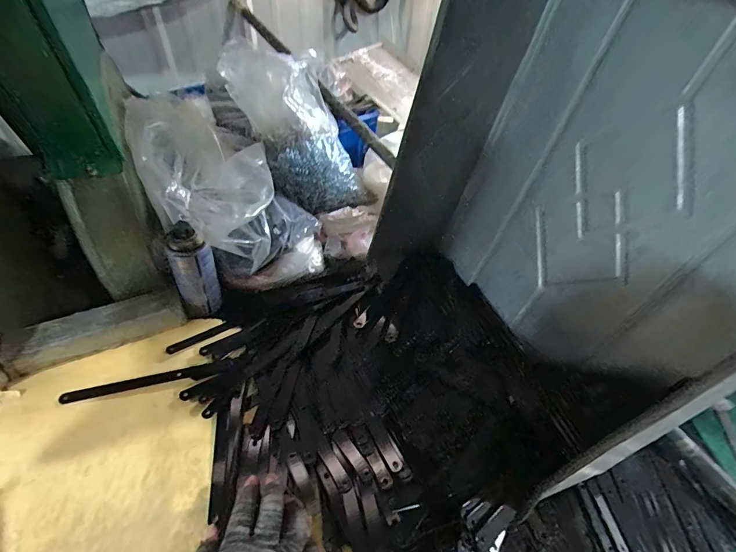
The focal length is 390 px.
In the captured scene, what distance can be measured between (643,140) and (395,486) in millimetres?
436

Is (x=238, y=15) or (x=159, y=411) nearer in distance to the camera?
(x=159, y=411)

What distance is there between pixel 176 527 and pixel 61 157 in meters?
0.453

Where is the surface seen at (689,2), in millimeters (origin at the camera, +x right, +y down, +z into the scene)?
(272, -232, 329)

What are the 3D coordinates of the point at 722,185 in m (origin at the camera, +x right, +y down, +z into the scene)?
(0.297, -0.076, 0.325)

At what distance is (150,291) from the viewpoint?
22.46 inches

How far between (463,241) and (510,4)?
0.306 m

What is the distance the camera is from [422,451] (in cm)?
44.5

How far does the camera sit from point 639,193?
0.381 meters

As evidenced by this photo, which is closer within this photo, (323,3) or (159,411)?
(159,411)

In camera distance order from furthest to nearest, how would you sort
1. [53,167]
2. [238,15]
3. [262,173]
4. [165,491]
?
[238,15] → [262,173] → [53,167] → [165,491]

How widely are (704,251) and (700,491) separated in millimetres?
325

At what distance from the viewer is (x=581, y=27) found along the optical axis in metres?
0.411

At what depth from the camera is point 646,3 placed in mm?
356

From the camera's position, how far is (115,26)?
0.803 metres

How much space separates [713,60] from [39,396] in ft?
2.588

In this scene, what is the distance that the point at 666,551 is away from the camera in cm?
42.1

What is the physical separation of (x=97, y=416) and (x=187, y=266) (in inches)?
8.44

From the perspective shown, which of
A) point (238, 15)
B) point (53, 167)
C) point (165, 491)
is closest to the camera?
point (165, 491)

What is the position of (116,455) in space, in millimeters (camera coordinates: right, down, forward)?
(-294, 210, 456)

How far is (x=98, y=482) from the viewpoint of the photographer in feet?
1.419

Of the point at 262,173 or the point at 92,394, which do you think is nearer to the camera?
the point at 92,394

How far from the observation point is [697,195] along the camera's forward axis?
34.1 centimetres
